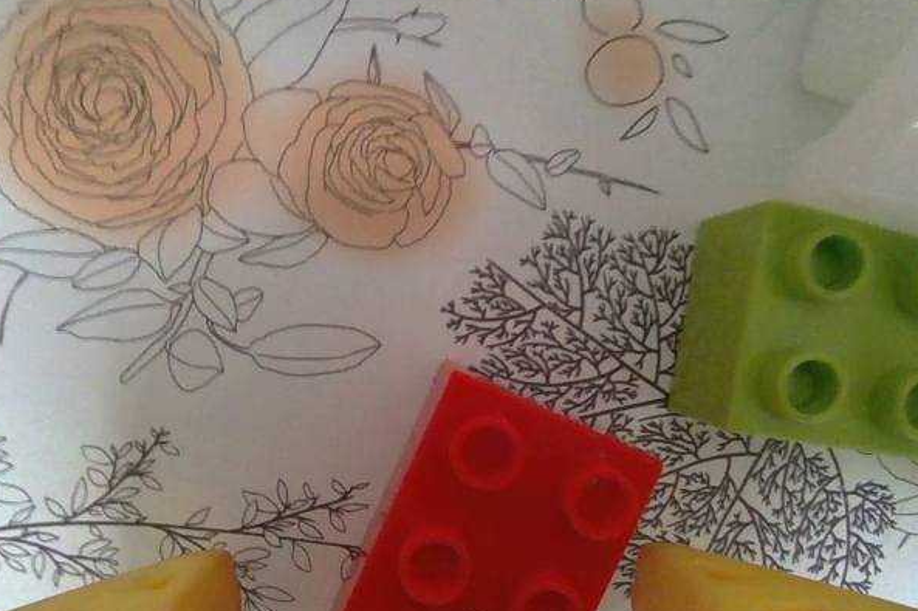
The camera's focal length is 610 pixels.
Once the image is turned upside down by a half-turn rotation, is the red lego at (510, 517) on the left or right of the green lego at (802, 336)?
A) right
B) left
A) right

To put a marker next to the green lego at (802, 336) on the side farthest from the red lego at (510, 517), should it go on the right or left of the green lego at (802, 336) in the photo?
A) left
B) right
B) right

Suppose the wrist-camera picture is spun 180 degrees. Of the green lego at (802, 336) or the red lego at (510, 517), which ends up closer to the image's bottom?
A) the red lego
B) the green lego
B) the green lego

